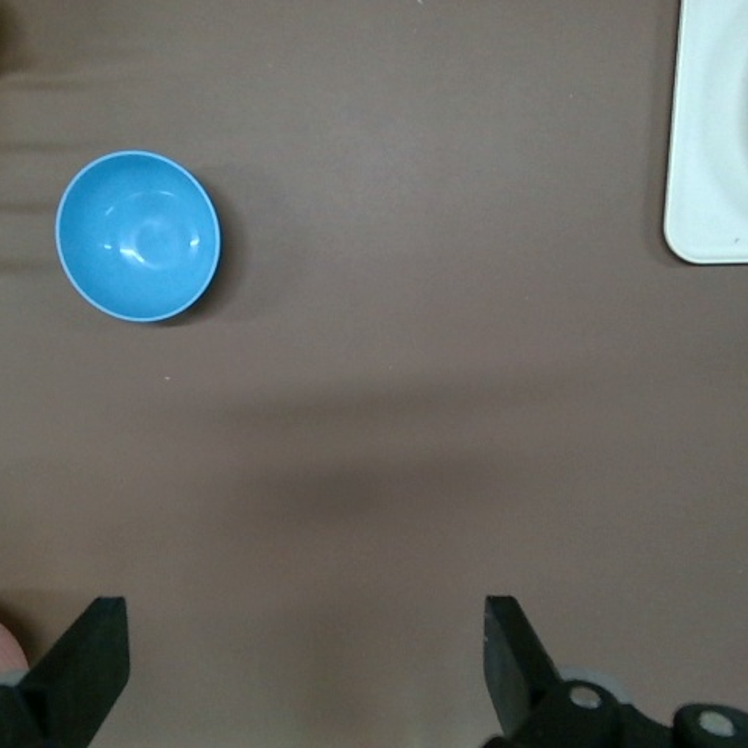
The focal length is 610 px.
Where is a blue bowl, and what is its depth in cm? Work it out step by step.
Pixel: (139, 229)
Edge pixels: (137, 151), (137, 321)
Size in the image = 321 - 151 = 170 px
Actual size ≈ 13.6 cm
Depth = focal length × actual size / size in the image = 610 × 13.6 / 170 = 48.8 cm
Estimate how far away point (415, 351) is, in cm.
54.3
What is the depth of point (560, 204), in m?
0.51
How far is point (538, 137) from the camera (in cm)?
50.4
